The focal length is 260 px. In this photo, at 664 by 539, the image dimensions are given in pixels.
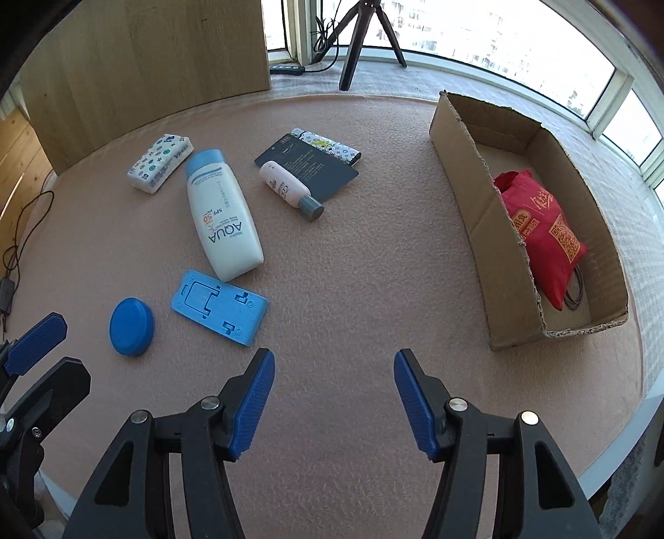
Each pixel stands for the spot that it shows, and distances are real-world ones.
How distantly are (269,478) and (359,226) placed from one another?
20.5 centimetres

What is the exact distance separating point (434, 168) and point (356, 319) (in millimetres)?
180

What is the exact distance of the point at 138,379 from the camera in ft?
0.516

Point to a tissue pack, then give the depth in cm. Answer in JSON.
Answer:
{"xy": [160, 162], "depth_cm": 20.7}

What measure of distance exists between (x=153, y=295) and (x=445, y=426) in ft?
0.744

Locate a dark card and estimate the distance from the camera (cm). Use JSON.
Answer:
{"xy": [309, 164], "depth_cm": 22.1}

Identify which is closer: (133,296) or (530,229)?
(530,229)

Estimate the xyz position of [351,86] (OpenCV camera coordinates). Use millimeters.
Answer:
(27, -307, 300)

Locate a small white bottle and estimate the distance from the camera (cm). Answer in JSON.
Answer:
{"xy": [289, 189], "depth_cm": 19.7}

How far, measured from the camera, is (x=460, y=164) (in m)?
0.193

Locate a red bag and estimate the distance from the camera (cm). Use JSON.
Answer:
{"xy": [544, 232], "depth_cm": 15.0}

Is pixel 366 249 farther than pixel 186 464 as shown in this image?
Yes

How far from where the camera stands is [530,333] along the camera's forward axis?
12.2 centimetres

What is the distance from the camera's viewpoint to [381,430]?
0.497 feet

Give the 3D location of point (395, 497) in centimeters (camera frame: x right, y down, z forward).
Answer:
(4.4, 14.8, 13.2)

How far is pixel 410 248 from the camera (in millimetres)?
198

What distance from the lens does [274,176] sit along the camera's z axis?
0.201 m

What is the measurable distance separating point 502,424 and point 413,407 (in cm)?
3.6

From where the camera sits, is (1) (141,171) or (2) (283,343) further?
(1) (141,171)

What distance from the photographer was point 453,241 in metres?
0.202

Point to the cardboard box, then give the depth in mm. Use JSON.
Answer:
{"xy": [469, 187], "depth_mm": 184}

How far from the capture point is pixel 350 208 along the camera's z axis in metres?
0.211
